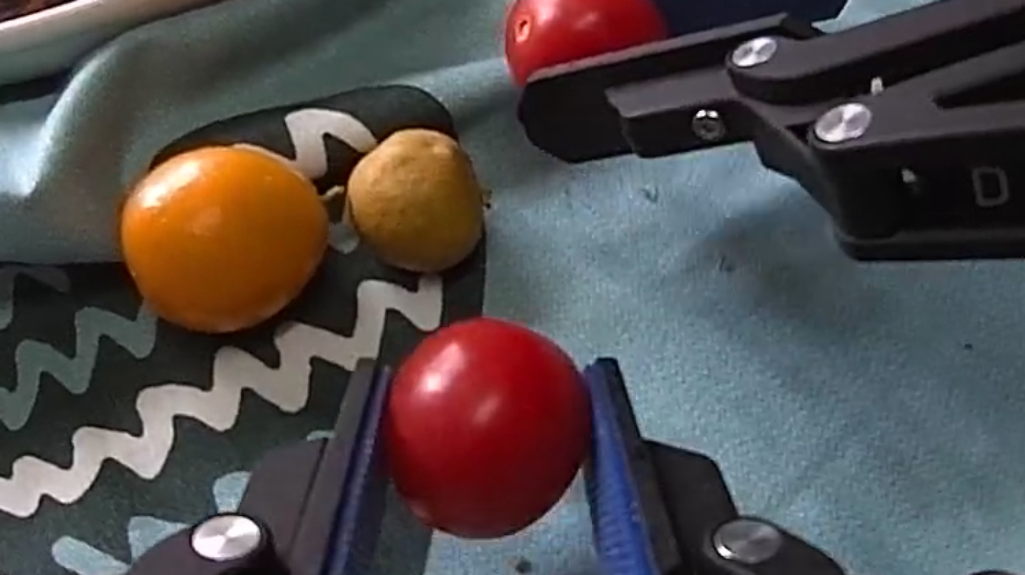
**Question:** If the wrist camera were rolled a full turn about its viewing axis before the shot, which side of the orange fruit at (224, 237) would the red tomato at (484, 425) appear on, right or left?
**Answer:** Right.

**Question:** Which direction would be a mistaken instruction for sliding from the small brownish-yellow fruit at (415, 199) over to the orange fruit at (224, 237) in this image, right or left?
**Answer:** Right.

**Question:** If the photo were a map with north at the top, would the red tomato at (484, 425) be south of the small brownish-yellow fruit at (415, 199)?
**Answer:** Yes.

